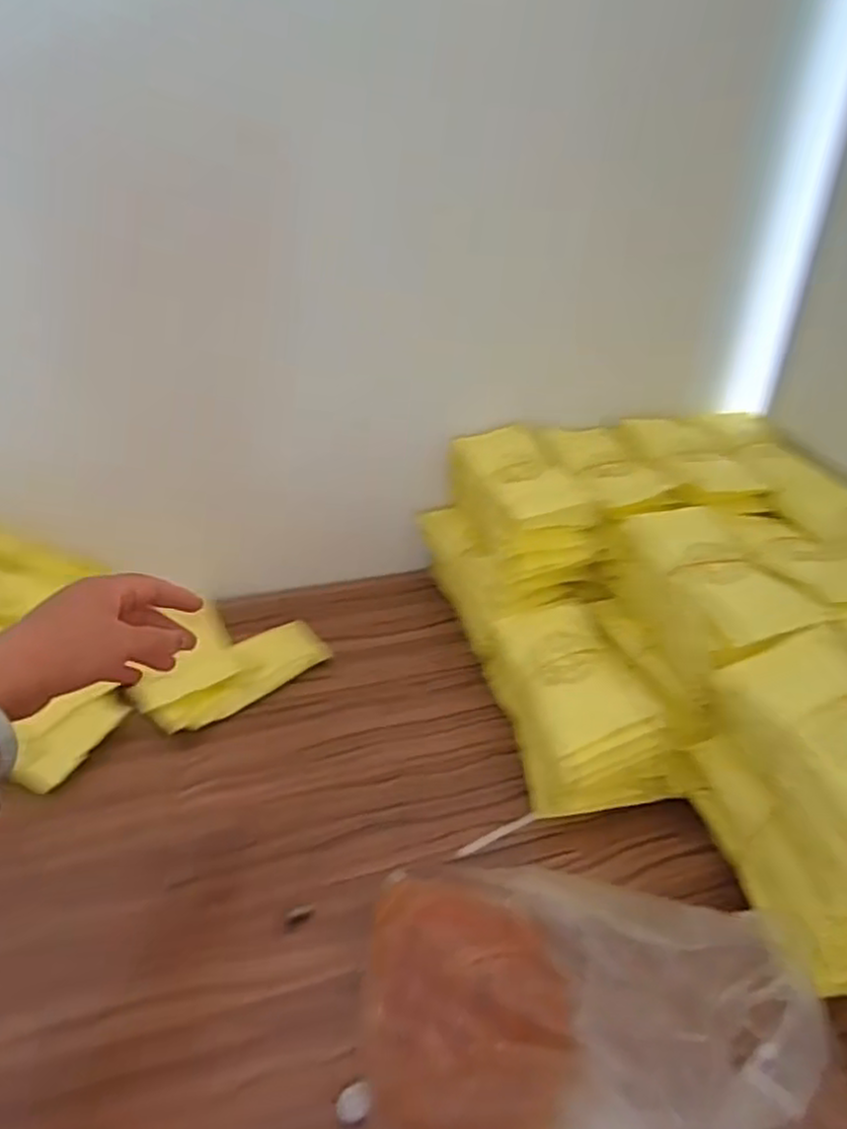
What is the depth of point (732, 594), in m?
0.582
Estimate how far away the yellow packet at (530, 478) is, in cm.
72.1
